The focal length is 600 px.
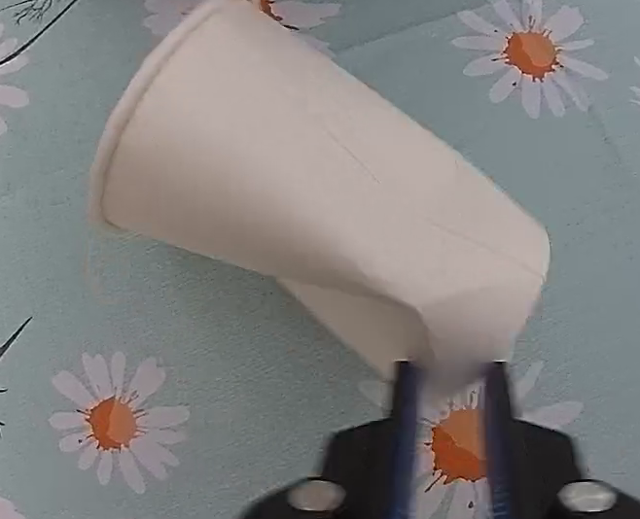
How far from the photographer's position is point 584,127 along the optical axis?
0.186 metres

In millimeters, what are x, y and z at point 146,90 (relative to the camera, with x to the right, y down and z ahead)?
(-34, -31, 108)

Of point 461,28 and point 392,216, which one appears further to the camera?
point 461,28

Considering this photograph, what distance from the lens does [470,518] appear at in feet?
0.518

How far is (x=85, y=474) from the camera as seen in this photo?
0.521 feet

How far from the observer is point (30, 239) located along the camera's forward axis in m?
0.174

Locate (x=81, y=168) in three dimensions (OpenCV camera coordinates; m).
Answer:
(-0.077, -0.027, 0.179)

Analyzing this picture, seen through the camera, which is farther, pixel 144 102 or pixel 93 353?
pixel 93 353

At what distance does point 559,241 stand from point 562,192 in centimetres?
1.7

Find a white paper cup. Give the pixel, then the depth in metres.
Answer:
[293, 175], 0.109 metres

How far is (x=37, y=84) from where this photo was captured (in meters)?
0.185

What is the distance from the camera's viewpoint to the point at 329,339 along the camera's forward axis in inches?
6.66

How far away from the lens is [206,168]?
0.109m

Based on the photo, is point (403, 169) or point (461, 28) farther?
point (461, 28)

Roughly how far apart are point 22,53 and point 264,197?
0.461 feet

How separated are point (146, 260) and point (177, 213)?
63 mm

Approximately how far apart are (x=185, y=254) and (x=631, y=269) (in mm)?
140

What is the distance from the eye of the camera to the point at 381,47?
0.190 m
